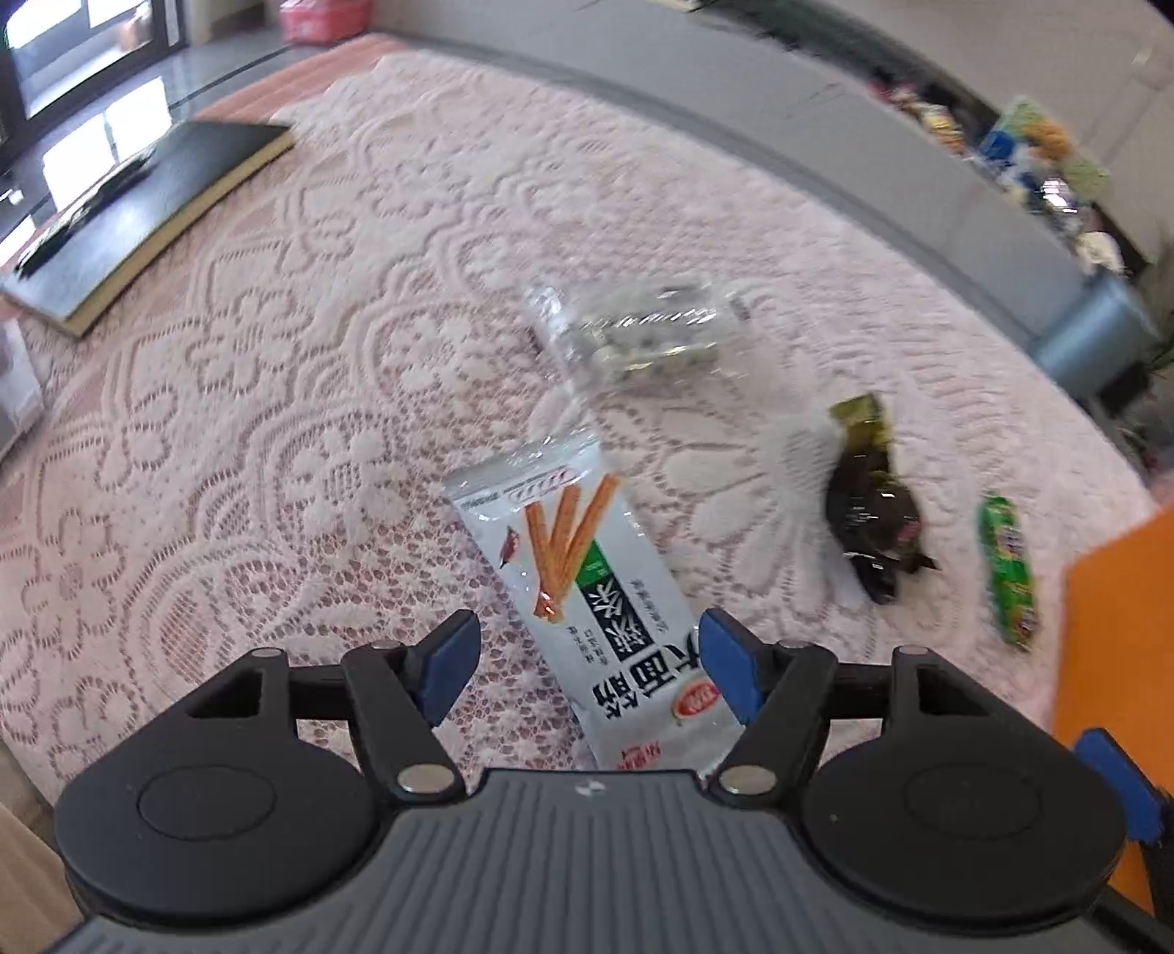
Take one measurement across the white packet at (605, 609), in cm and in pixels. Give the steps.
True size ~ 5.3 cm
Edge pixels: (539, 645), (670, 574)
Apparent size = sqrt((670 - 539)**2 + (645 - 574)**2) = 149 px
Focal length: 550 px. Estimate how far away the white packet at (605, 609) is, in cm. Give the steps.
Depth = focal length * true size / apparent size = 550 * 5.3 / 149 = 19.6 cm
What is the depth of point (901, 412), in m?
0.28
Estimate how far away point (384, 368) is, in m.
0.22
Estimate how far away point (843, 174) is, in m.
1.23
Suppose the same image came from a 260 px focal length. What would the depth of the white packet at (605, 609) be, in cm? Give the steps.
Depth = focal length * true size / apparent size = 260 * 5.3 / 149 = 9.2 cm
